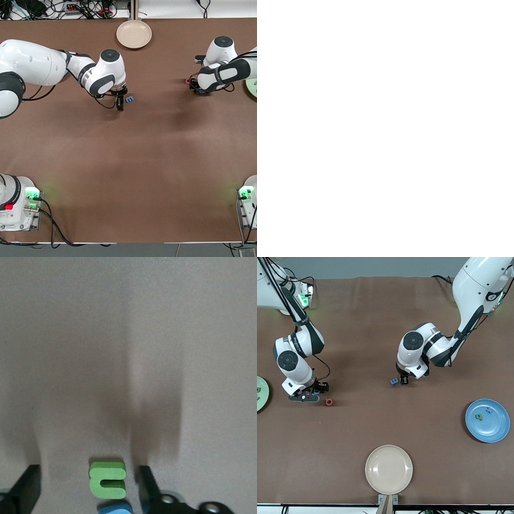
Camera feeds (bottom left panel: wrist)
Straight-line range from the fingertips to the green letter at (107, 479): 0.02 m.
